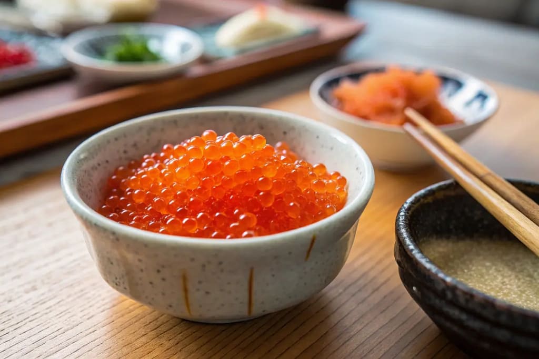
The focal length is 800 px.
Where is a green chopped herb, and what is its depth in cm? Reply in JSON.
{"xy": [131, 50], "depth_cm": 56.8}
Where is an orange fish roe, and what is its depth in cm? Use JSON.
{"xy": [221, 190], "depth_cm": 30.0}
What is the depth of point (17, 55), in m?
0.573
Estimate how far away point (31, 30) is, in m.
0.672
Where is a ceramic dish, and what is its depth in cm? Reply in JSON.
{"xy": [208, 259], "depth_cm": 26.9}
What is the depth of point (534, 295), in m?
0.300
